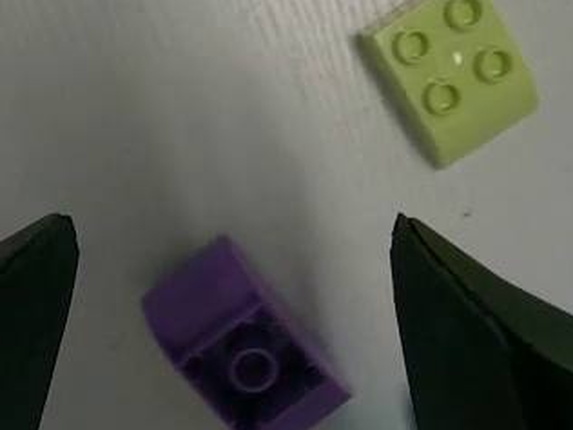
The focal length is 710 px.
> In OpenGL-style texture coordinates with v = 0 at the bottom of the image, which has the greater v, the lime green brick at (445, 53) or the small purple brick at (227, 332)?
the lime green brick
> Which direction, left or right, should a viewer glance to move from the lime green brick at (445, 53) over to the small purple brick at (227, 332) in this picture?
left
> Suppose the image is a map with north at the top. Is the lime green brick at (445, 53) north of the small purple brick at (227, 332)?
yes
